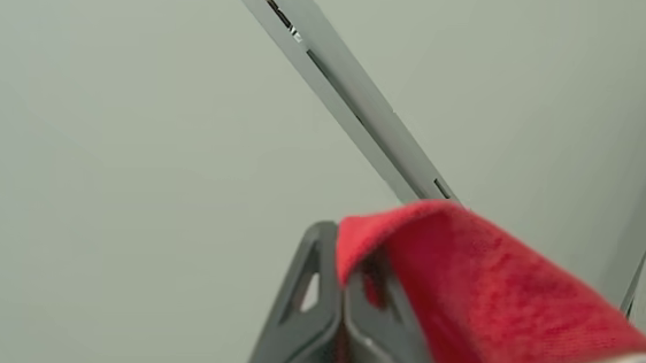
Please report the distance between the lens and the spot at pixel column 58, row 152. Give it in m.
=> 0.532 metres
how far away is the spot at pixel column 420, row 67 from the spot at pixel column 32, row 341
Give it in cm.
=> 57.9 centimetres
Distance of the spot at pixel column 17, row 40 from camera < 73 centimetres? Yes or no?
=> yes
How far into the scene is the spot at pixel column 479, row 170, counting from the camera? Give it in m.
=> 0.824 metres
